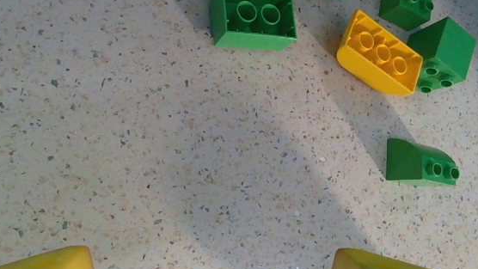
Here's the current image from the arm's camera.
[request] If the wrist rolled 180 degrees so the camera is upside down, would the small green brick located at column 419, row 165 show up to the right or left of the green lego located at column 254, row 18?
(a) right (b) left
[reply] b
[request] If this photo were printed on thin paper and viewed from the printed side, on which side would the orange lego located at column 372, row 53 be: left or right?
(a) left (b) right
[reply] b
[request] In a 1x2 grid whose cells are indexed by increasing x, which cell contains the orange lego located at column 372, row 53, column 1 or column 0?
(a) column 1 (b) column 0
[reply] a
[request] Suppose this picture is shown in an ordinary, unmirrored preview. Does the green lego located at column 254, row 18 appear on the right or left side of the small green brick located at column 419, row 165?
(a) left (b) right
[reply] a
